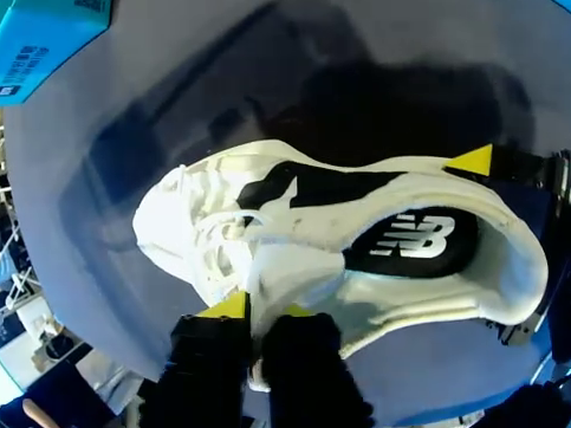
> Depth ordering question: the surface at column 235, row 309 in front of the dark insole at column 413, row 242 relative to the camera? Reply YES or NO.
YES
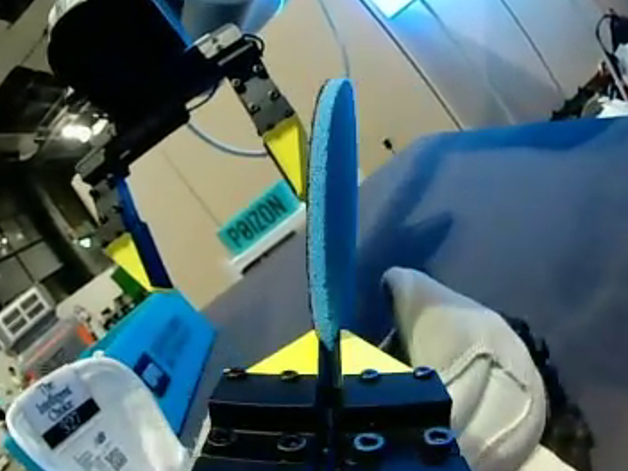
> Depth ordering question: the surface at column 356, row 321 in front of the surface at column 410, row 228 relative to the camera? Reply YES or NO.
YES
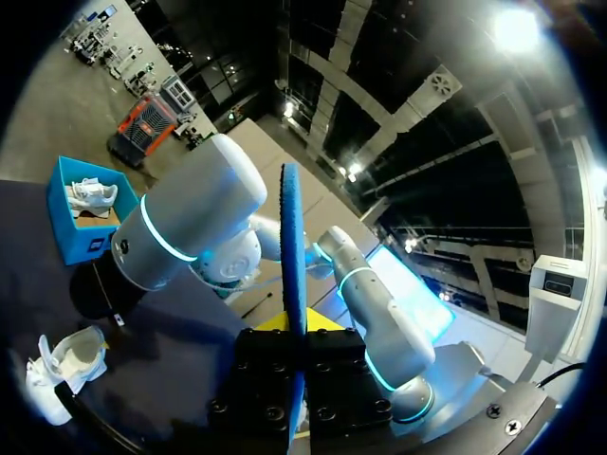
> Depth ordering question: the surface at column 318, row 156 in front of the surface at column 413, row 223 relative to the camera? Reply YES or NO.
NO
